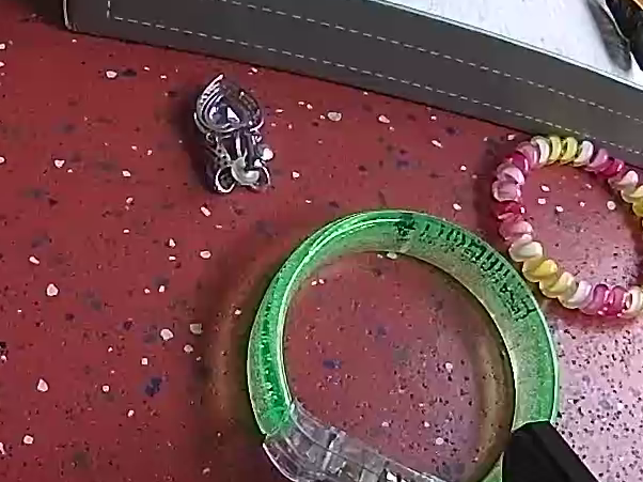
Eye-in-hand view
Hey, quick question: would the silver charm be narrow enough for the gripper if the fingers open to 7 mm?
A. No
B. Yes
A

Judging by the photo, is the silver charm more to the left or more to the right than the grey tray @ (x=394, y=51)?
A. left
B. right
A

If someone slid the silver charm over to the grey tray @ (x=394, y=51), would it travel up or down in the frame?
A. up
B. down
A

